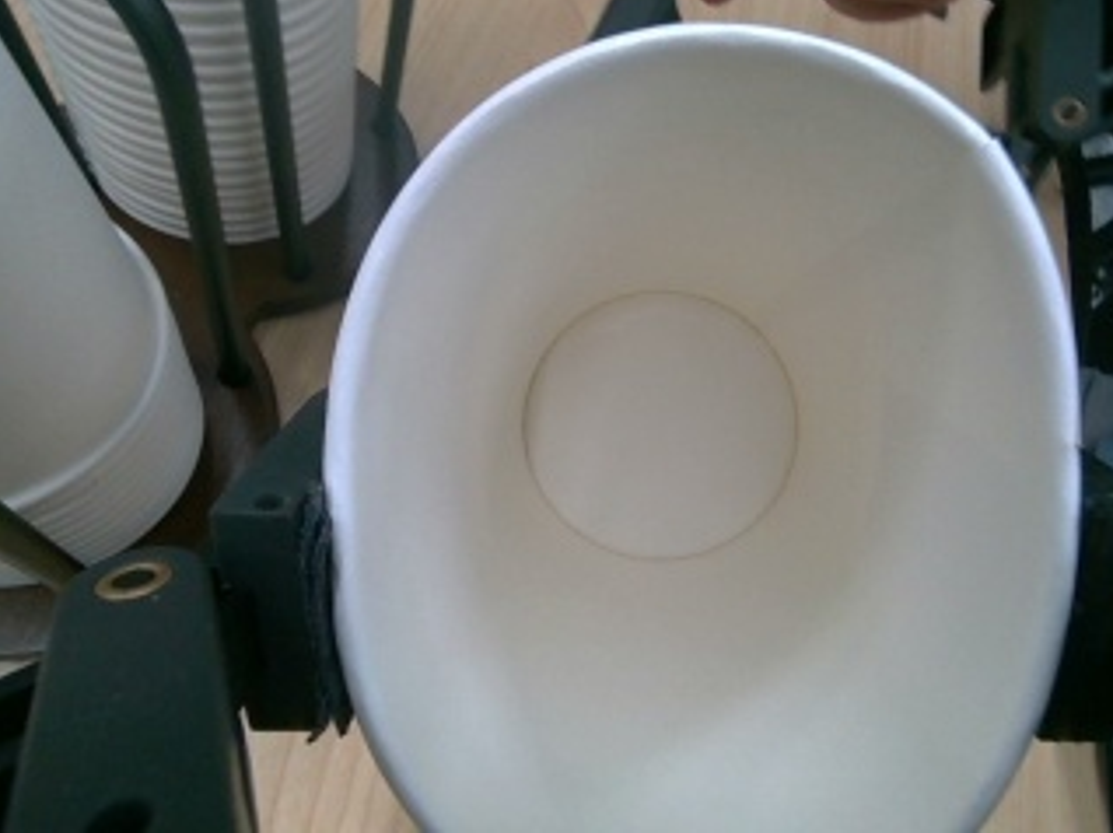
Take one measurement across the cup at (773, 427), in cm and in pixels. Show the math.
Physical size ≈ 7.3 cm
Edges: (327, 427), (1076, 427)
Apparent size = 1076 − 327 = 749 px
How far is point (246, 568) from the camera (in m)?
0.069
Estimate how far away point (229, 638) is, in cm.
6.6
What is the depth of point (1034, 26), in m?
0.139
